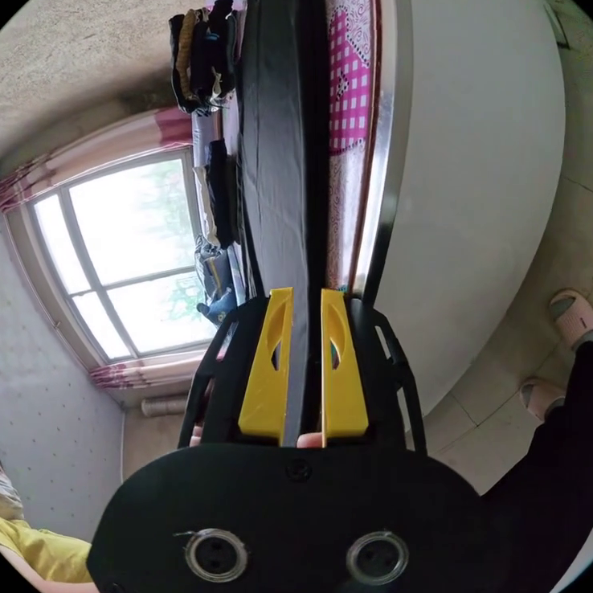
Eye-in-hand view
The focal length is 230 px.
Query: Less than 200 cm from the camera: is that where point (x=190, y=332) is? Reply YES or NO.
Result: NO.
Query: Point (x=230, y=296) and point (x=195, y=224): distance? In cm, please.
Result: 100.9 cm.
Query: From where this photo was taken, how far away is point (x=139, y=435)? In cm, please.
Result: 259.4 cm.
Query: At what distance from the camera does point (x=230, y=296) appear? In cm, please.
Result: 159.1 cm.
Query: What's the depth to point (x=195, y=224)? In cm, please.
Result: 206.5 cm.
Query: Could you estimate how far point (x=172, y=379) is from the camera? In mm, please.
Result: 2622 mm.
